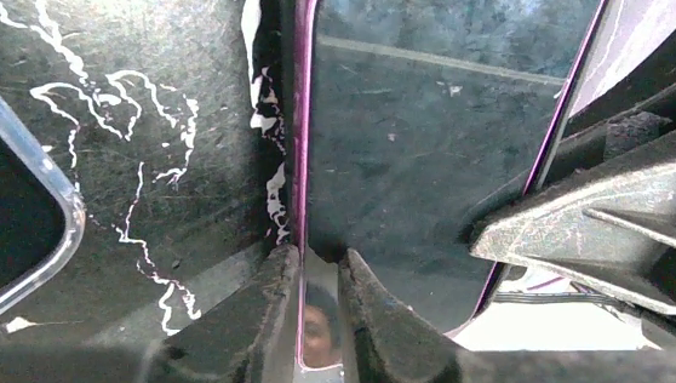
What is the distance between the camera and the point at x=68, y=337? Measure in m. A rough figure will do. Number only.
0.12
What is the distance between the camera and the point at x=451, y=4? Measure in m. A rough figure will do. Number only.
0.11
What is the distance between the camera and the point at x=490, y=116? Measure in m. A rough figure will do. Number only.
0.13
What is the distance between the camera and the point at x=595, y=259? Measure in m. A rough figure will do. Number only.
0.18
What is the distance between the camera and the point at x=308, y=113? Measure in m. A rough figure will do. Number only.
0.12
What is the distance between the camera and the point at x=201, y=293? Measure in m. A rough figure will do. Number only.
0.15
